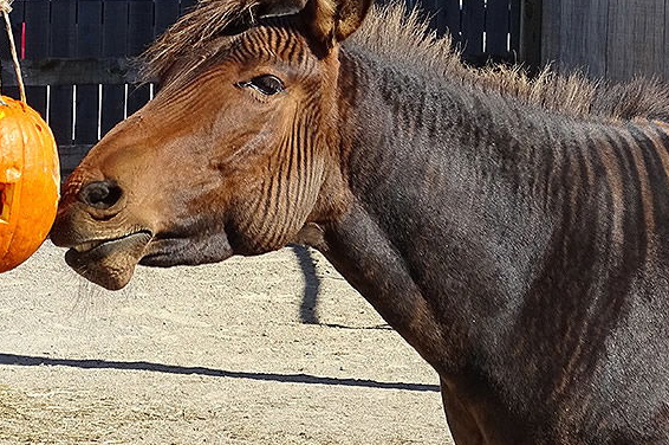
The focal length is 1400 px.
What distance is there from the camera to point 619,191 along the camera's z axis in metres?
2.92

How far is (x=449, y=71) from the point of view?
299cm

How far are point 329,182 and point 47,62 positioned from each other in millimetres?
8972

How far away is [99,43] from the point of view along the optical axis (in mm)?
12385

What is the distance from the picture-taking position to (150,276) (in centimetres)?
926

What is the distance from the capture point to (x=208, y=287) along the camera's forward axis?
9.01 m

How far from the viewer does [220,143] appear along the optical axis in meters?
2.72

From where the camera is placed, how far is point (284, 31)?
2.85 m

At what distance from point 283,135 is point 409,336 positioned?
0.49m

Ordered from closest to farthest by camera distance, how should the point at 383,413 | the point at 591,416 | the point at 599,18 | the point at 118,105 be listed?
the point at 591,416, the point at 383,413, the point at 599,18, the point at 118,105

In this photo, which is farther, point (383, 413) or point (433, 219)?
point (383, 413)

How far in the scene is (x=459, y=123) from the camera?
2921 millimetres

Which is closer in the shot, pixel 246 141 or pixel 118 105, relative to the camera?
pixel 246 141

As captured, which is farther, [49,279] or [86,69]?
[86,69]

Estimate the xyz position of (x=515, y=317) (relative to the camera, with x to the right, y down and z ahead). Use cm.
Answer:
(36, 19, 279)

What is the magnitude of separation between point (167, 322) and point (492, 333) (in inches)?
218

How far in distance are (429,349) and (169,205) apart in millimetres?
607

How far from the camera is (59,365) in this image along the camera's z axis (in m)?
7.24

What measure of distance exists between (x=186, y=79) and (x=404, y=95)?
0.45m

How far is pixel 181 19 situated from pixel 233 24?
0.16m

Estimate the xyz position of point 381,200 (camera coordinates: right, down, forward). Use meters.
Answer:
(0.09, -0.04, 2.84)

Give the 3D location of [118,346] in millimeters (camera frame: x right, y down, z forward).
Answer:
(-1164, 665, 7641)

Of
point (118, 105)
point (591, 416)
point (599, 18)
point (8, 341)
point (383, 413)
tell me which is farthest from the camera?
point (118, 105)
